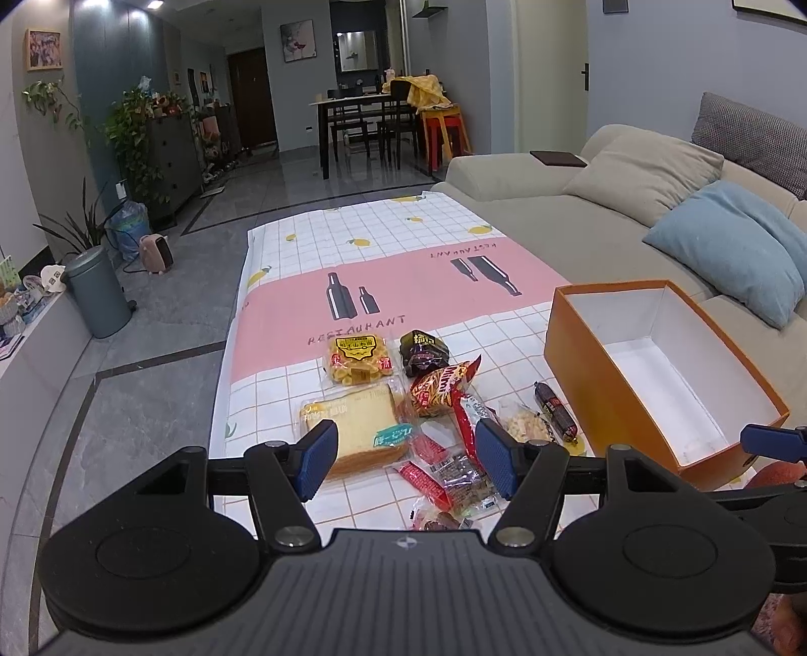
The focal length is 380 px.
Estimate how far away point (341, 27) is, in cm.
363.1
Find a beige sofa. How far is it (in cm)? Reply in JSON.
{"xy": [580, 202], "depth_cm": 103.6}
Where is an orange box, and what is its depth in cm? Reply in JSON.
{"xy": [580, 364], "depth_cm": 40.7}
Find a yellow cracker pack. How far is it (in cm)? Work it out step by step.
Location: (359, 361)
Endpoints: (324, 364), (389, 354)
Apparent size = sqrt((389 - 324)**2 + (364 - 354)**2) = 66 px
Real size ~ 8.9 cm
Distance from the camera = focal length * real size / apparent size = 380 * 8.9 / 66 = 51.2 cm
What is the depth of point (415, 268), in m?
0.76
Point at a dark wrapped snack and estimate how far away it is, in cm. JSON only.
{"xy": [424, 351], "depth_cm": 50.9}
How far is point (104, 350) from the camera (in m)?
1.29
